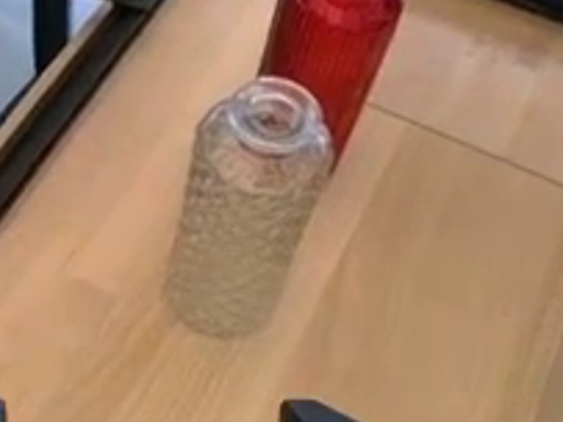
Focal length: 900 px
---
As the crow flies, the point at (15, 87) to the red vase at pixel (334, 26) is 53.0in.
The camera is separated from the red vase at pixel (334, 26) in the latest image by 16.3in.
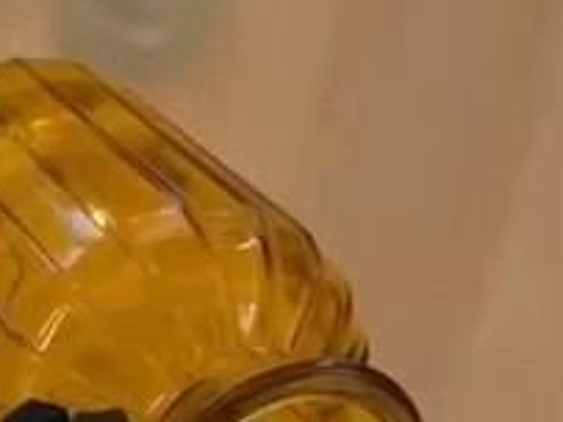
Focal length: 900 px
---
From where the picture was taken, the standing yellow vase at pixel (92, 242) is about 4.6in away.
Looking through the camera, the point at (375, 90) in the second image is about 15.0in away.
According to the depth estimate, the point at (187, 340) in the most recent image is 4.2in from the camera.
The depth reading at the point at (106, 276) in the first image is 19.0in.
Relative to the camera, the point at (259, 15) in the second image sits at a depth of 12.7in.
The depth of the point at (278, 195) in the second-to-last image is 13.7in.
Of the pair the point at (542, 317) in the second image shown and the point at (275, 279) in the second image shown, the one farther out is the point at (542, 317) in the second image shown.
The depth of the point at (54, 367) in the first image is 17.5in.
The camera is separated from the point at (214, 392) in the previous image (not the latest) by 16.4in.
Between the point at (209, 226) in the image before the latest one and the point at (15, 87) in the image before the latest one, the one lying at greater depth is the point at (15, 87) in the image before the latest one.
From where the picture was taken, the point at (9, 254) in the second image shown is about 4.7in away.
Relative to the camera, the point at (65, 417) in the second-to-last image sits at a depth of 15.4in.
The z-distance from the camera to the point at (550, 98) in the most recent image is 15.9in.
